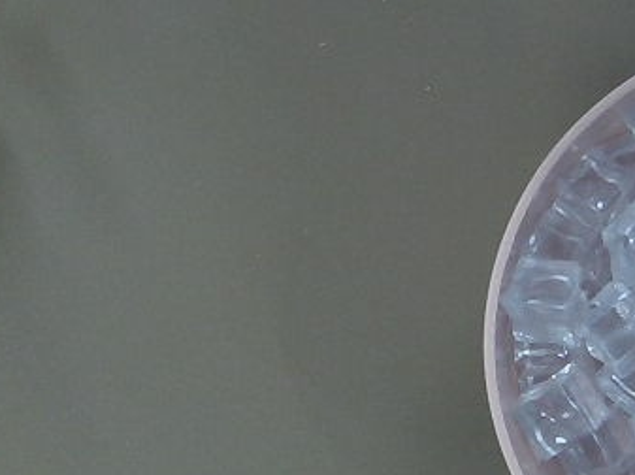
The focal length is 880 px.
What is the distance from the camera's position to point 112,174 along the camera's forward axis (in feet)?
1.292

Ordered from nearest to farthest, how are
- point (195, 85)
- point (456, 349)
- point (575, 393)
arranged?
point (575, 393)
point (456, 349)
point (195, 85)

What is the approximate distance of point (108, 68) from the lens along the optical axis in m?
0.396

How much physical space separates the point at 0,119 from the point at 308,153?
13.8 cm

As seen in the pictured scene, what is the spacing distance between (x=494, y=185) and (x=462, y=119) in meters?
0.031

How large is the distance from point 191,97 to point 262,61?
35 mm

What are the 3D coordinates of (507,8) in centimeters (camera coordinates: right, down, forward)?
(8.0, -9.6, 36.6)

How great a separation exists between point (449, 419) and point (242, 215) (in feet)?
0.408

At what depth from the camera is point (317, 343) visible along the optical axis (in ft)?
1.230

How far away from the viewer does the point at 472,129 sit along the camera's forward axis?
367 millimetres

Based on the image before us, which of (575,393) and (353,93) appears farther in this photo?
(353,93)

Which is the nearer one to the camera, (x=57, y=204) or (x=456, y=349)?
(x=456, y=349)

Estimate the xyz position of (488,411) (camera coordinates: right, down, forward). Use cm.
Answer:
(7.2, 7.3, 36.2)

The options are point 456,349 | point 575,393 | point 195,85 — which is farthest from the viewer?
point 195,85

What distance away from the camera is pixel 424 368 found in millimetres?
367

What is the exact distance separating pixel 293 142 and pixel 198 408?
0.122m

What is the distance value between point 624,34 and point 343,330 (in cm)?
17.1

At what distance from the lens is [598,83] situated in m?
0.359

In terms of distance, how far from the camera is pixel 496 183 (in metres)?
0.364

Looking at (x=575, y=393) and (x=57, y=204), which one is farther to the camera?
(x=57, y=204)

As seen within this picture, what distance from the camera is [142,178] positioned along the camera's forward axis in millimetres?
391

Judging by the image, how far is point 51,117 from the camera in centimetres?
40.0

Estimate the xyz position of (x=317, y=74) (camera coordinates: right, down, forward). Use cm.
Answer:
(0.0, -7.0, 38.0)
